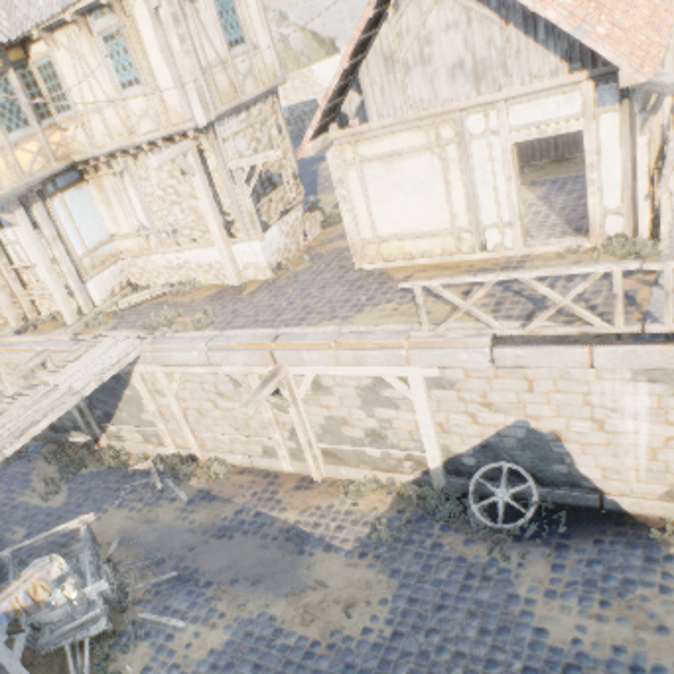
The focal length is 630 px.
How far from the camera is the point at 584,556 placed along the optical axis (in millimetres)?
10531

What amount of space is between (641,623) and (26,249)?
17.3 metres

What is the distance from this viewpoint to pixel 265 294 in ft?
51.0

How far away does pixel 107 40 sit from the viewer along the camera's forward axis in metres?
14.4

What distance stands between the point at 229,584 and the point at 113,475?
606 centimetres

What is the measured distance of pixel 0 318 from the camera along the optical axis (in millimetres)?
19951

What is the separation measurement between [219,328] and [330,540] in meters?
5.46

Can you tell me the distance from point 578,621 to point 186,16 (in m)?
13.8

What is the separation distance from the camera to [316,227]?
18507 millimetres

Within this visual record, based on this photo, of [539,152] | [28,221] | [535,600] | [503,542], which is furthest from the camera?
[539,152]

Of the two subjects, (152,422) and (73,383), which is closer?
(73,383)

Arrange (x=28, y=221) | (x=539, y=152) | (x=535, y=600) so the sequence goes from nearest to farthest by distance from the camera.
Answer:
(x=535, y=600), (x=28, y=221), (x=539, y=152)

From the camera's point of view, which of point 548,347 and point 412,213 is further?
point 412,213

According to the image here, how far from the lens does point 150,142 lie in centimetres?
1572

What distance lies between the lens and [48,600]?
8624mm

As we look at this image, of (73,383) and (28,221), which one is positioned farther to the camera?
(28,221)

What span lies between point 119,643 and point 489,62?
12.4 meters

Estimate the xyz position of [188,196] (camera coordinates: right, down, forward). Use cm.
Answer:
(-395, -357, 1643)

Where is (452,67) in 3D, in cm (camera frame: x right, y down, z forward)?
(194, -472, 1223)

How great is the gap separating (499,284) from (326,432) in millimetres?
4490

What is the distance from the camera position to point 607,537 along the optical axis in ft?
35.4

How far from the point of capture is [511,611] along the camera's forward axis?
32.4 feet

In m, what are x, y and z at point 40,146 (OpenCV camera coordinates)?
(-7.58, -4.76, 15.72)
